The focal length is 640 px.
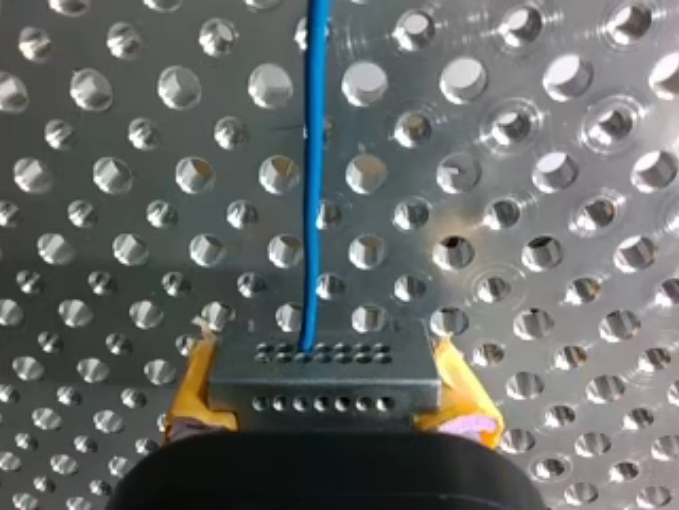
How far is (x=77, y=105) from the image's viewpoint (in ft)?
0.465

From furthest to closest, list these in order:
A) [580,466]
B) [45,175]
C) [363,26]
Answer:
[580,466] > [45,175] > [363,26]

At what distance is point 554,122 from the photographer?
0.443 ft

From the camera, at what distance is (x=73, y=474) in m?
0.206

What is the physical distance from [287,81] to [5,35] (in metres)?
0.061

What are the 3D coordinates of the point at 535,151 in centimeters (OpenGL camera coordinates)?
(4.2, 2.2, -13.9)

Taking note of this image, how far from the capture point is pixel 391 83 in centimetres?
13.4

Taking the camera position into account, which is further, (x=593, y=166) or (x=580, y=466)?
(x=580, y=466)

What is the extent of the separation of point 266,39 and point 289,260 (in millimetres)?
52

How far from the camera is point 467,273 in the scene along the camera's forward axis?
0.508ft

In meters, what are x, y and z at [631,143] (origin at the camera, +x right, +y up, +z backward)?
(0.060, 0.023, -0.136)

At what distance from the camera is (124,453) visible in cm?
19.8

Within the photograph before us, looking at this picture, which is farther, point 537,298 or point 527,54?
point 537,298

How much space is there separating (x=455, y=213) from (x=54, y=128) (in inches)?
3.71

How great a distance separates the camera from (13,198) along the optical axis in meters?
0.155

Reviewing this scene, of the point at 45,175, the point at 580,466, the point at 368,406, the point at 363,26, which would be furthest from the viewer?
the point at 580,466

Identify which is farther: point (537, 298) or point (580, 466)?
point (580, 466)

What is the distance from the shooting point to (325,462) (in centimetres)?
7.6

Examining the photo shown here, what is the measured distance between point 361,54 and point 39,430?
0.499 ft

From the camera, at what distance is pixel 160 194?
15.1 cm

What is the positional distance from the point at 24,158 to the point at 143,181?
0.029m

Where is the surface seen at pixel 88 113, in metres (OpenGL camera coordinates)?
(-0.056, 0.032, -0.142)

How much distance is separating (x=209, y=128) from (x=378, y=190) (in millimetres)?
40
